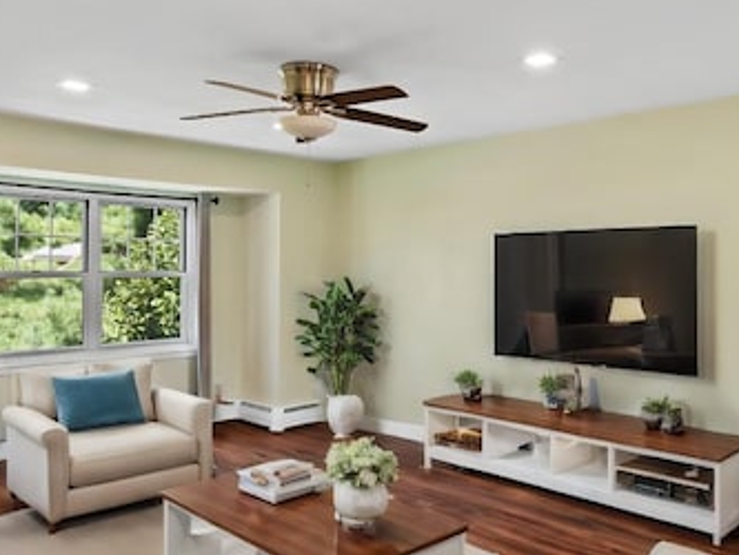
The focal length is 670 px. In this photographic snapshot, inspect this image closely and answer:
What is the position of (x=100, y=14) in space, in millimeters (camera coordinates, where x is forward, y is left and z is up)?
(2787, 1070, 1056)

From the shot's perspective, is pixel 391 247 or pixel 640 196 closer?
pixel 640 196

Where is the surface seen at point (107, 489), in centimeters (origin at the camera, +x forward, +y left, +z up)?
(391, 147, -120)

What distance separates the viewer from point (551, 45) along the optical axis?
3.03m

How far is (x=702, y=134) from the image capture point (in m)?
3.94

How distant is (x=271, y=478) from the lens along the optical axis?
3062 mm

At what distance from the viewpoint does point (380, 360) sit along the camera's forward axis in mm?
6048

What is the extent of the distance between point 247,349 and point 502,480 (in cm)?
292

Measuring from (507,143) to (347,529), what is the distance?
3.30 meters

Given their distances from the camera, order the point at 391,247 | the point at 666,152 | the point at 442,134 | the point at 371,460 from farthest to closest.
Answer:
1. the point at 391,247
2. the point at 442,134
3. the point at 666,152
4. the point at 371,460

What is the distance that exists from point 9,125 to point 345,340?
2.98 meters

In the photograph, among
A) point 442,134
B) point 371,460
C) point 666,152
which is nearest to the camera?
point 371,460

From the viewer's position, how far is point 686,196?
13.2 ft

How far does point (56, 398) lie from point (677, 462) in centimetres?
379

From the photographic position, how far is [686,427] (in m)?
3.99

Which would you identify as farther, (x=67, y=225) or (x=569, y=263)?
(x=67, y=225)

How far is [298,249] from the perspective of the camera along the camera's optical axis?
621 cm

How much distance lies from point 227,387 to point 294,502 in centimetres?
361

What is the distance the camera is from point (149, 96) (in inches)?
159

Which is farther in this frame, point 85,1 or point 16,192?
point 16,192

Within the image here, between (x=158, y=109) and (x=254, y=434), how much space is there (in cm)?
294

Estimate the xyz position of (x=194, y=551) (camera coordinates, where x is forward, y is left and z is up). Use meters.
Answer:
(3.18, 0.81, -1.28)

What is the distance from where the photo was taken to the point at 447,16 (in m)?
2.73
